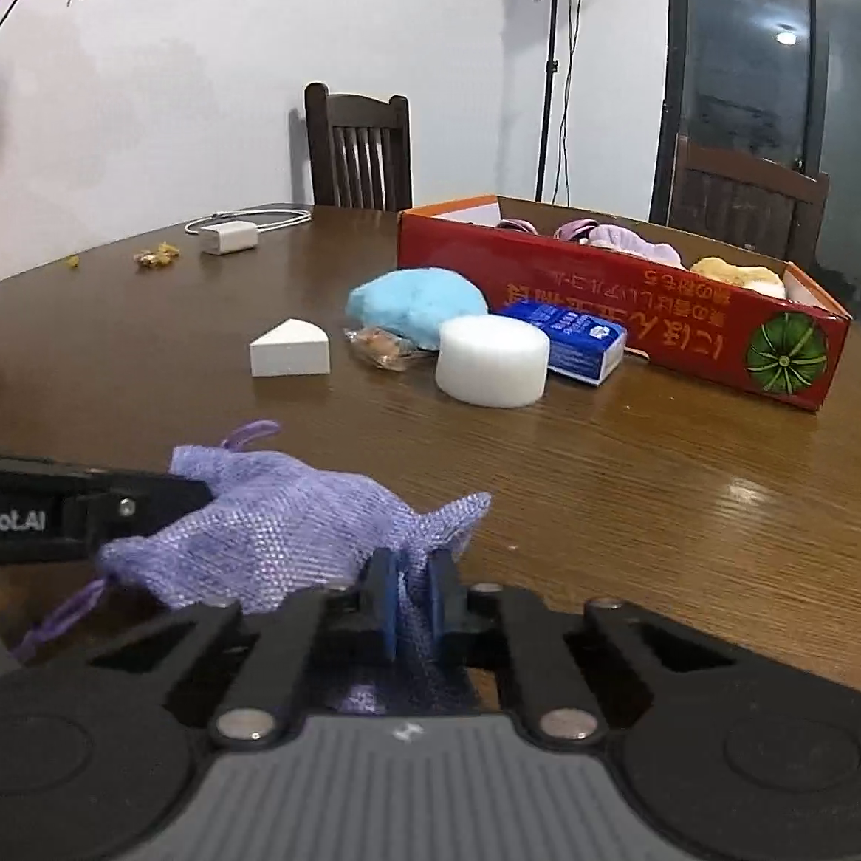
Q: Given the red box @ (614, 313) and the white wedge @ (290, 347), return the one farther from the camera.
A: The red box
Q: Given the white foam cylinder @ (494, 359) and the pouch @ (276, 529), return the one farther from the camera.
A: The white foam cylinder
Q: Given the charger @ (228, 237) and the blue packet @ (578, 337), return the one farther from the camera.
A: The charger
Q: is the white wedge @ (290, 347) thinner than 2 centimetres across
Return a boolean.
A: False
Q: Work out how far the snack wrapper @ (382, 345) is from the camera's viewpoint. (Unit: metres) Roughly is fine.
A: Approximately 0.31 metres
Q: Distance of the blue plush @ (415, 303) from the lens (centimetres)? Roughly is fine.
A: Approximately 32 centimetres
